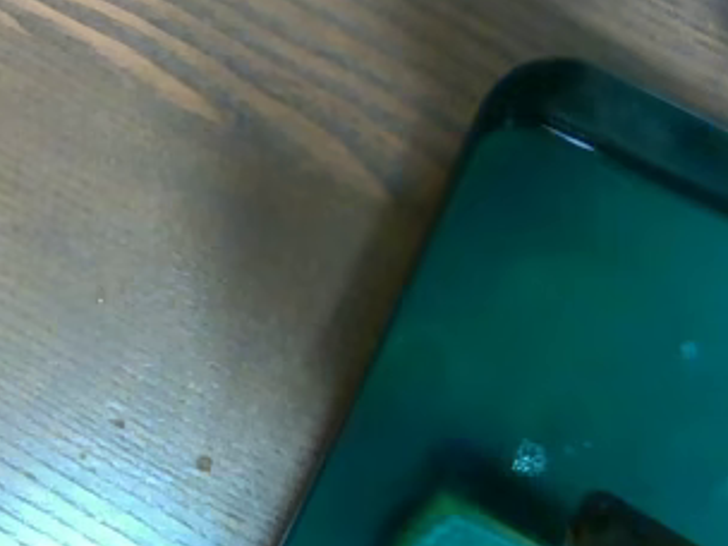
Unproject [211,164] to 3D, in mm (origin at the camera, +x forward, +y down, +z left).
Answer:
(255, -36, 51)

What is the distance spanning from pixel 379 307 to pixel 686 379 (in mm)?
101

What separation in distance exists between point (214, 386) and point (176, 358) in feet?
0.050

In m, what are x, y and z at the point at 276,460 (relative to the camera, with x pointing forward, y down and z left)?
(0.245, 0.059, 0.028)

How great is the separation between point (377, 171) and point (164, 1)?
0.309 feet

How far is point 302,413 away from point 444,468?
4.7 cm

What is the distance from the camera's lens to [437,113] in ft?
0.881

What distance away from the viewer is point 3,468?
23.2cm

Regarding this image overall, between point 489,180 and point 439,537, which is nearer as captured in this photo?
point 439,537

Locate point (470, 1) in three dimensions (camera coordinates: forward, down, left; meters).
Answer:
(0.276, -0.095, -0.036)

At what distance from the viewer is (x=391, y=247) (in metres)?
0.260

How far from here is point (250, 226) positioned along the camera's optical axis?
25.4cm

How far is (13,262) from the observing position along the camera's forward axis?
0.788ft

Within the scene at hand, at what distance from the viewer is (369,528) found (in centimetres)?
24.5

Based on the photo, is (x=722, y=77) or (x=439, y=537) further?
(x=722, y=77)

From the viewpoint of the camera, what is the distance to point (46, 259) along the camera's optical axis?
9.53 inches

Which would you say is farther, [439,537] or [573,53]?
[573,53]

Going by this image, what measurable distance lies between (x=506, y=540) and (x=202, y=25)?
18.7 cm

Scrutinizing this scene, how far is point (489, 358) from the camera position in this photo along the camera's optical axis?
10.15 inches

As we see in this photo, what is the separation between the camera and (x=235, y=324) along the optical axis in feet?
0.816
